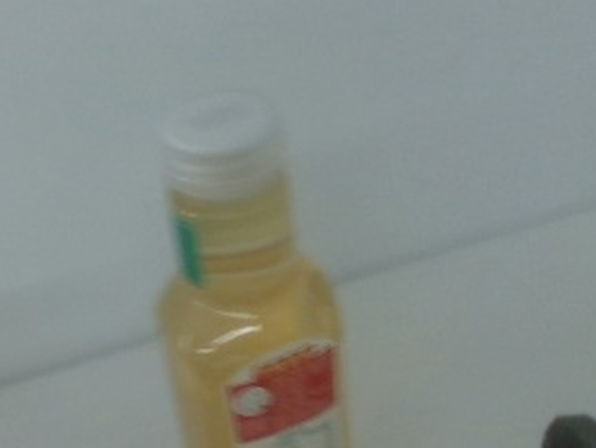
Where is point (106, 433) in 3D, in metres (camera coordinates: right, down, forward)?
(-0.095, 0.104, 0.498)

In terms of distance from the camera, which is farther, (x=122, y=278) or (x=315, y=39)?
(x=122, y=278)

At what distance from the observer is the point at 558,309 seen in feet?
1.767

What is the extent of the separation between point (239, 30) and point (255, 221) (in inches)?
7.90

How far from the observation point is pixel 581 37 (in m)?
0.571

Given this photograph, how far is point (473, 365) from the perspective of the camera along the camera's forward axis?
1.682 ft

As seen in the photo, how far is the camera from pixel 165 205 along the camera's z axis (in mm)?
536

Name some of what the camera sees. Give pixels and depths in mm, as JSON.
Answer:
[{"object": "yellow juice bottle", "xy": [250, 377], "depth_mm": 334}]

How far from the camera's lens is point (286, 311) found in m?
0.332

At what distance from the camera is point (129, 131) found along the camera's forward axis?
0.503 metres

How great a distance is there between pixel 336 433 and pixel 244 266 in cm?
8.4

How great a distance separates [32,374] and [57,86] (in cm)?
16.5

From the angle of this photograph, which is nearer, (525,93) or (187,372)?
(187,372)

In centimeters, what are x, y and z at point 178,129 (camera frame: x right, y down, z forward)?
(-3.7, -3.0, 31.7)

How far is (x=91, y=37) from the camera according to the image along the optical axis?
467 millimetres

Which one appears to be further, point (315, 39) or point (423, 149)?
point (423, 149)

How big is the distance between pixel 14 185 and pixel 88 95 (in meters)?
0.060

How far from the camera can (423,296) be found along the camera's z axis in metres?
0.557
